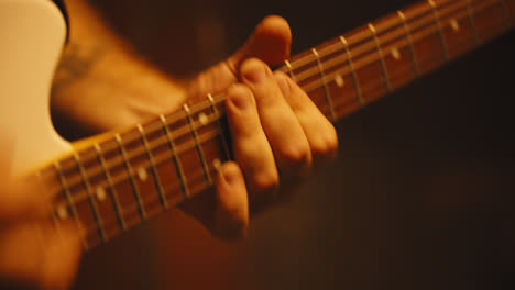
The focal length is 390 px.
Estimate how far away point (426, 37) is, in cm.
31.0
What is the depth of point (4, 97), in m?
0.234
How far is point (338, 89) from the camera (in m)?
0.281
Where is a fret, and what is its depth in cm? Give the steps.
Location: (90, 199)
Edges: (75, 153), (105, 242)
Size in the image = sqrt((105 - 75)**2 + (242 - 153)**2) = 94 px
True size ~ 5.4 cm
Distance from the camera = focal length * true size / size in the image = 390 * 5.4 / 94 = 22.4 cm
